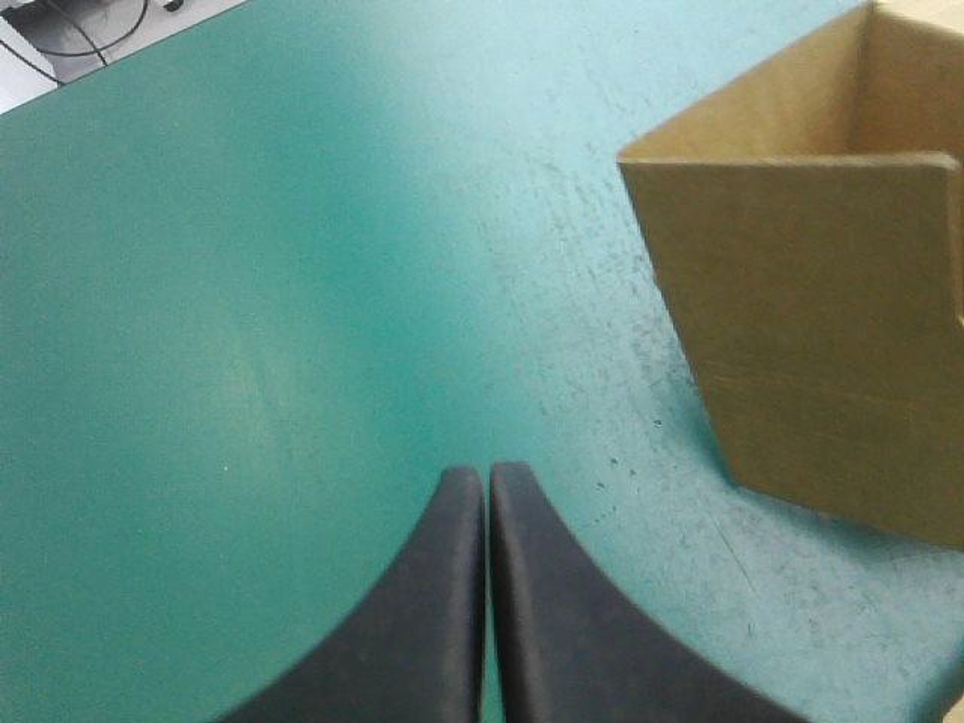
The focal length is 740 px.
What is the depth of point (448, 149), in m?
0.471
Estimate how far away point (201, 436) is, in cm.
43.1
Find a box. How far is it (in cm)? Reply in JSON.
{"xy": [799, 196], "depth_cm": 21.6}
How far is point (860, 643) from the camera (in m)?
0.318
